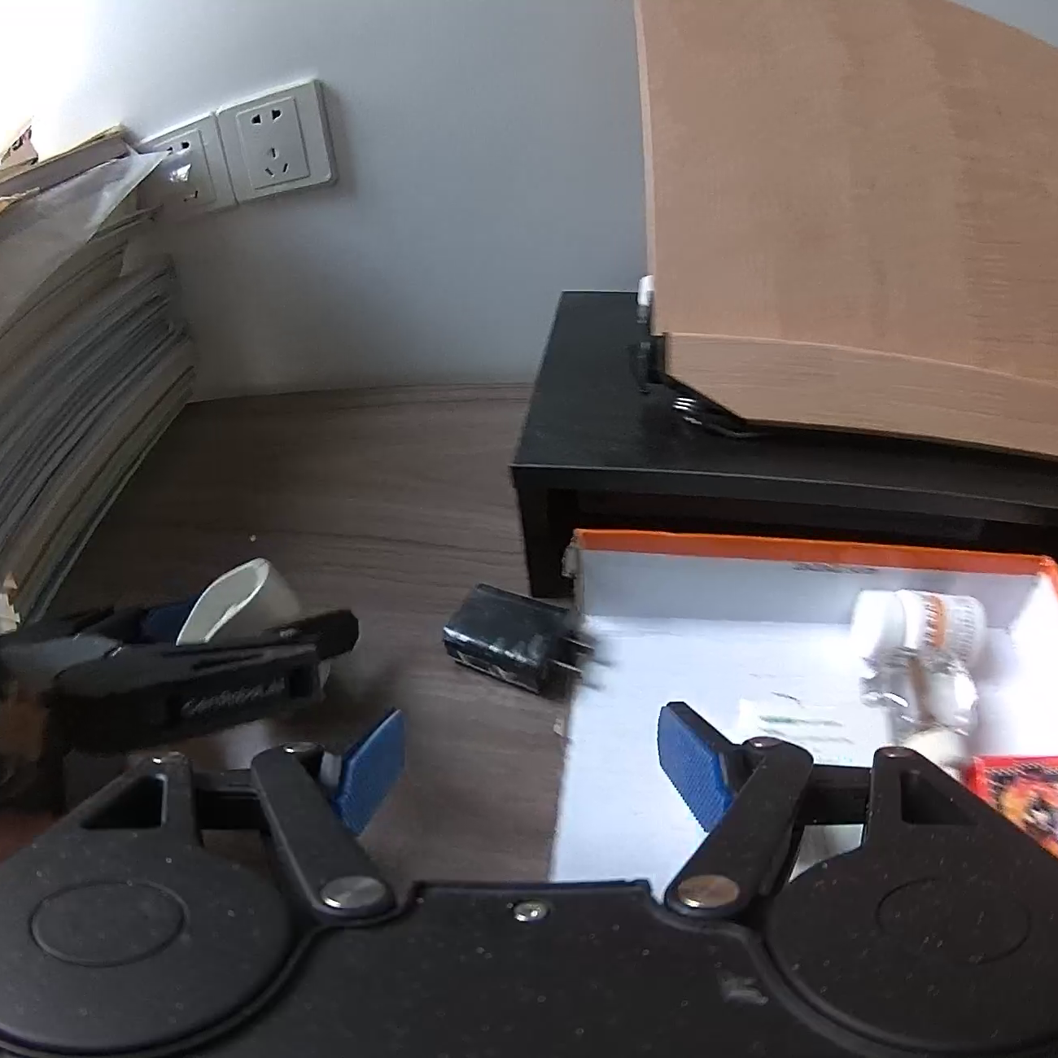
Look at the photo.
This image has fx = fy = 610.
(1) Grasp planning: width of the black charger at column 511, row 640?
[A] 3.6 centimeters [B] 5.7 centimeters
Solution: A
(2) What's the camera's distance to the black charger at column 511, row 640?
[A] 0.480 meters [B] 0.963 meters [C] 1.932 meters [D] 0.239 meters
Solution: D
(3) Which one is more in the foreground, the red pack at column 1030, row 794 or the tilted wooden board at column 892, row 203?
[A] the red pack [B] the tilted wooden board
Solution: A
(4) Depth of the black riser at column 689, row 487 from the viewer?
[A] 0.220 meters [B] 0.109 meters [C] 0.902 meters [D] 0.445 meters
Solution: A
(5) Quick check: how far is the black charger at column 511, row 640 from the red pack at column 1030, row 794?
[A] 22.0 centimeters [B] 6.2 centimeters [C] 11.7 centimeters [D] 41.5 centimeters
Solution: A
